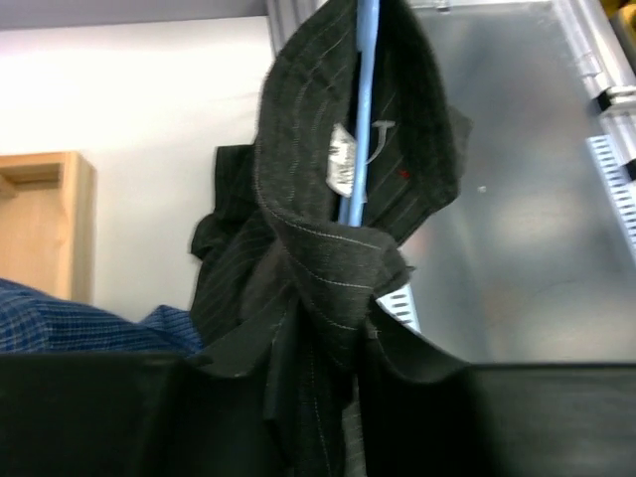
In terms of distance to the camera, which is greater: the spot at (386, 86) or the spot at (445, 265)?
spot at (445, 265)

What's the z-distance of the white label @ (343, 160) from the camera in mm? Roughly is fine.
142

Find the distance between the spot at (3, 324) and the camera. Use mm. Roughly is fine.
187

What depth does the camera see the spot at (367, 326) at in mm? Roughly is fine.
99

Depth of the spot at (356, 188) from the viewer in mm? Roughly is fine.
142

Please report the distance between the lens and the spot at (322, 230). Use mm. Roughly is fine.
99

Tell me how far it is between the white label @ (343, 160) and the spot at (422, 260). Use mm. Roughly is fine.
406

